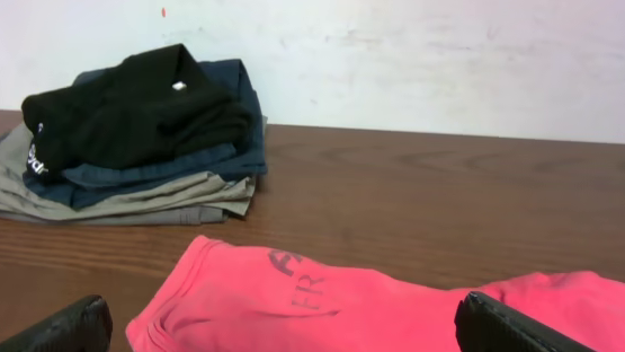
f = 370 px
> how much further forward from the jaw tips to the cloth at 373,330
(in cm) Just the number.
13.4
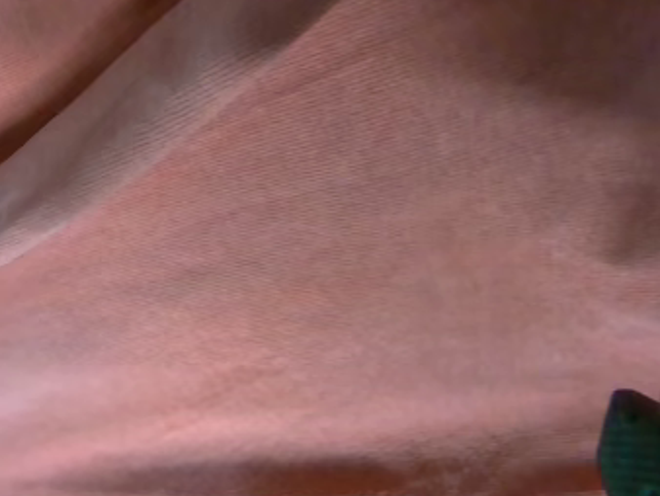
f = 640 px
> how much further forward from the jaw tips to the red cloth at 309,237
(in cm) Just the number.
5.2
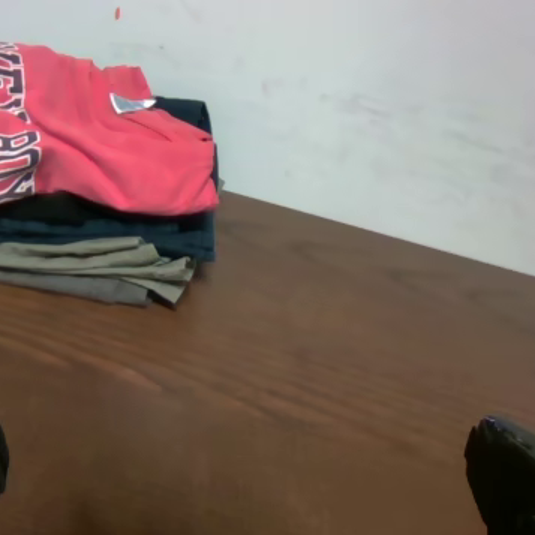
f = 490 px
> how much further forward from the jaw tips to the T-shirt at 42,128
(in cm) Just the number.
29.3
